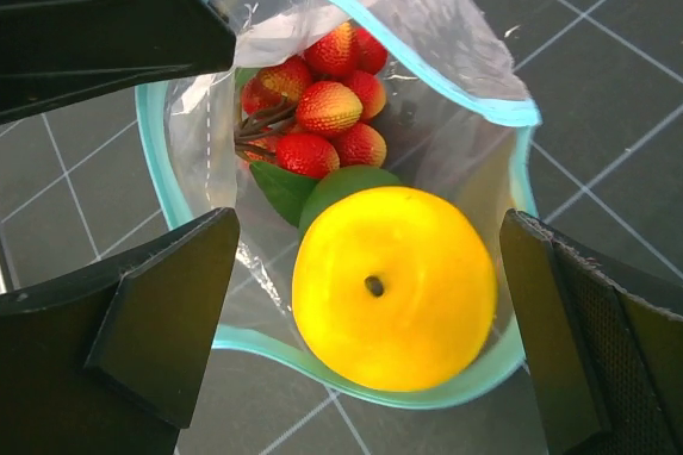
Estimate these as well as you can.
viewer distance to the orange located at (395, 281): 166 millimeters
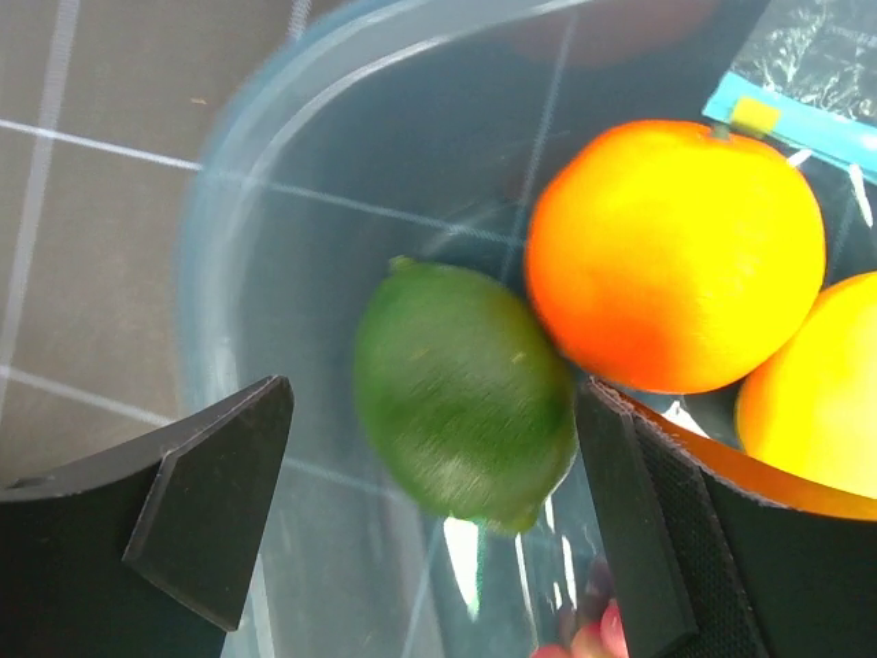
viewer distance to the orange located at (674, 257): 130 millimeters
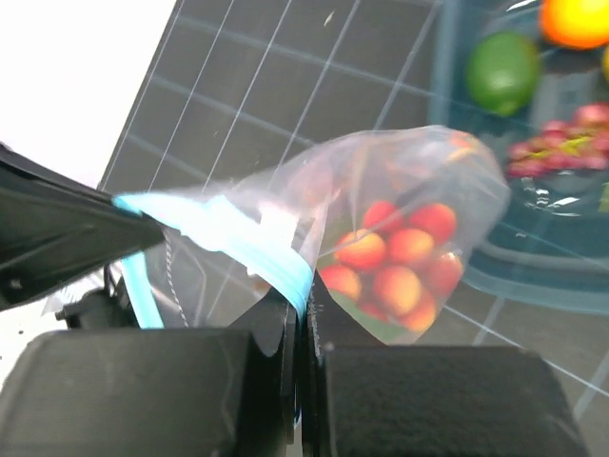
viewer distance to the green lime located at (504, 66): 359 millimeters
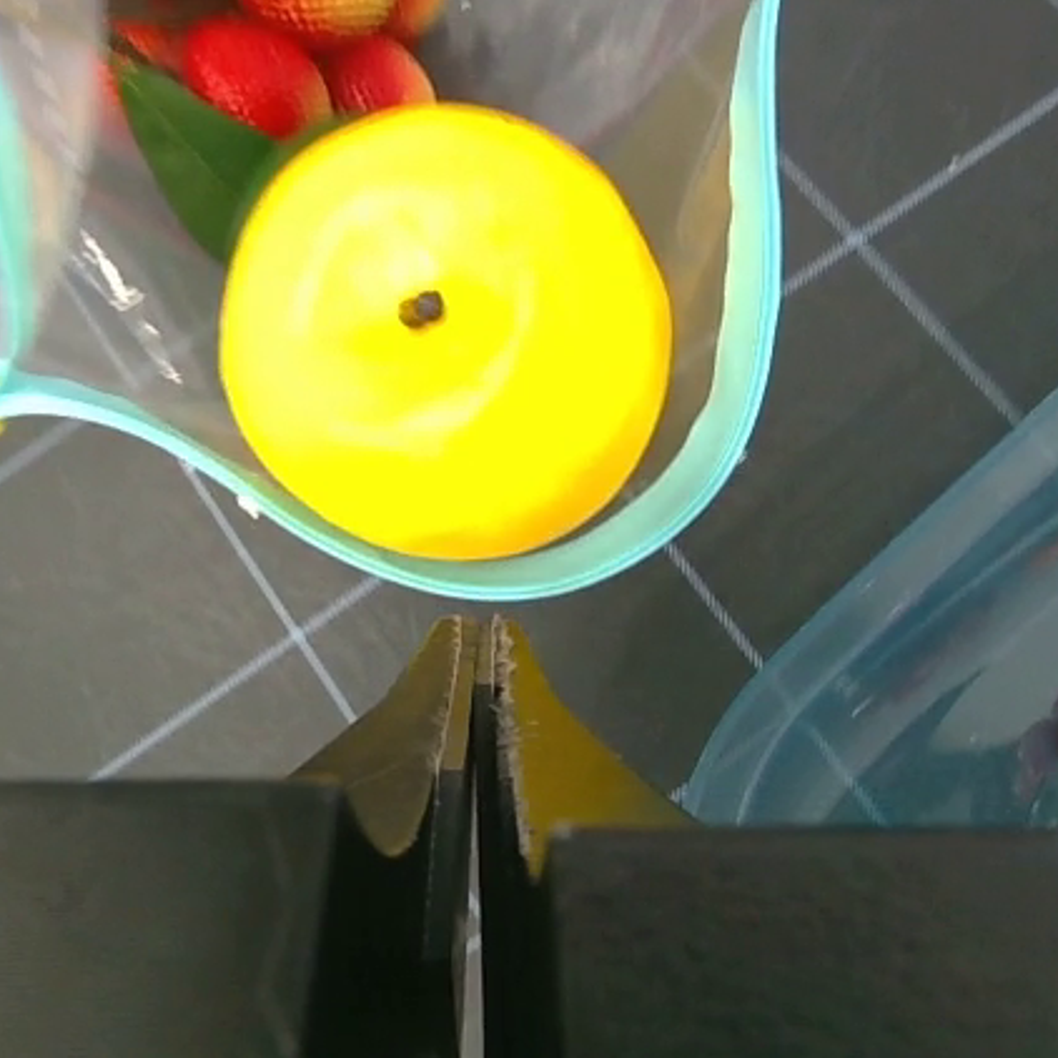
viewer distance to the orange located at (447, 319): 156 millimeters
